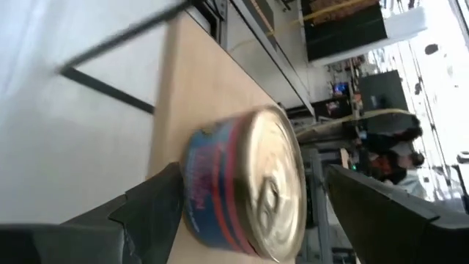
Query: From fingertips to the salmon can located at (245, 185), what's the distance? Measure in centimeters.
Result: 1.0
